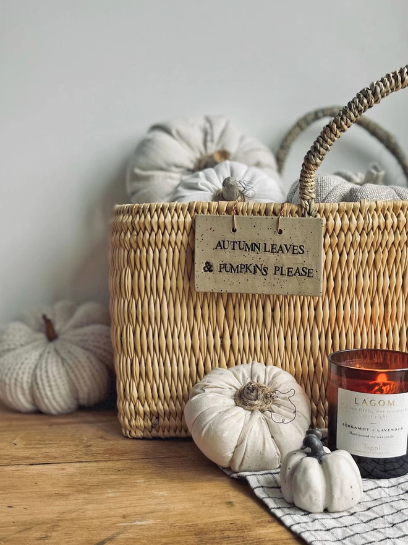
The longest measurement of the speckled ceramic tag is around 4 inches.
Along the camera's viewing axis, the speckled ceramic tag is 25 inches out.
